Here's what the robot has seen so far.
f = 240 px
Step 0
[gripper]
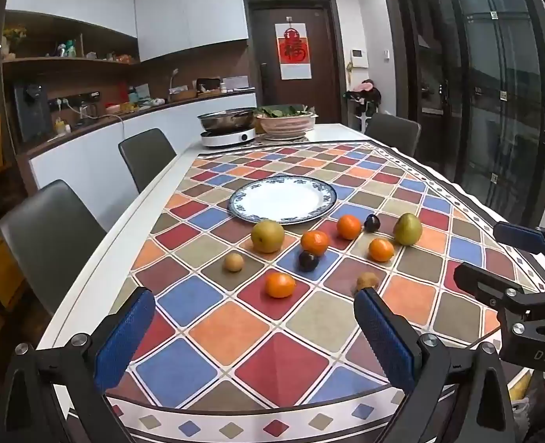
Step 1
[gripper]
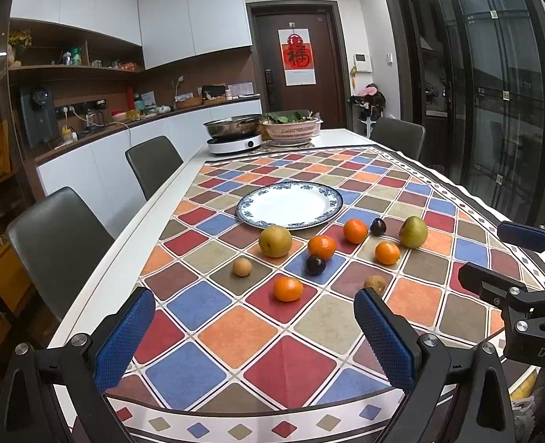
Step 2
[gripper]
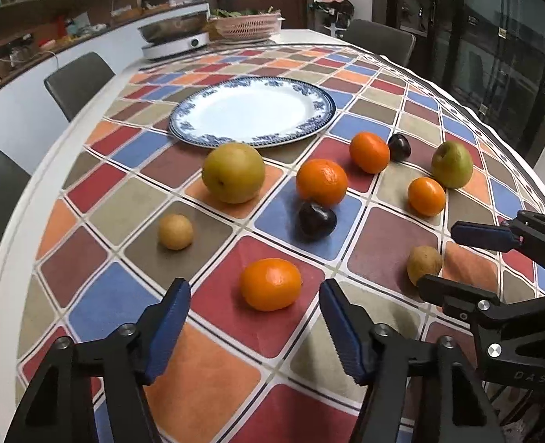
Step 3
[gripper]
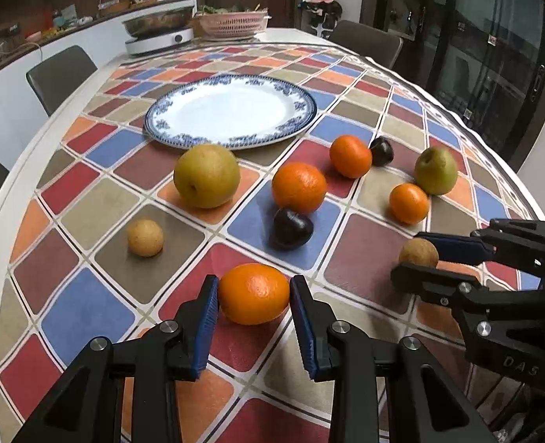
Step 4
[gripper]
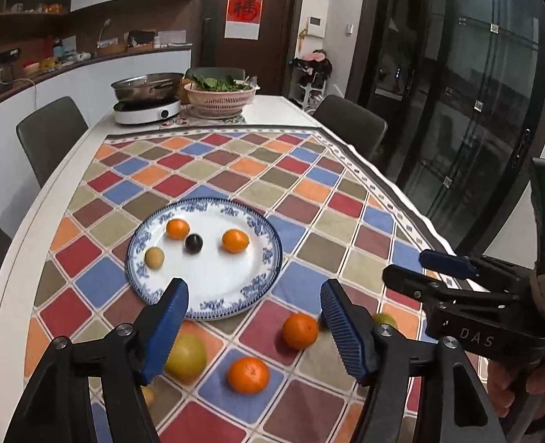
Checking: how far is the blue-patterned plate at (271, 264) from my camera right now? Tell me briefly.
About 32.0 cm.
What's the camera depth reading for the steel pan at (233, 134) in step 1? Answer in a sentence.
It's about 97.4 cm away.
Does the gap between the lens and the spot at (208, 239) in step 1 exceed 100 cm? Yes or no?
no
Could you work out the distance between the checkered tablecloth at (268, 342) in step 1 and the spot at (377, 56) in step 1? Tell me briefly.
About 264.7 cm apart.
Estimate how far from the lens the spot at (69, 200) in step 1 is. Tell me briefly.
About 65.5 cm.
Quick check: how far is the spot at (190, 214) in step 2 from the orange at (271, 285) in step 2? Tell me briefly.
roughly 10.1 cm
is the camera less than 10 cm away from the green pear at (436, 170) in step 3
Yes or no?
no
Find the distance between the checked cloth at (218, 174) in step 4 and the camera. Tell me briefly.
About 49.2 cm from the camera.
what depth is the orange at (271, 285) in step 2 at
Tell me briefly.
Roughly 12.8 cm from the viewpoint.
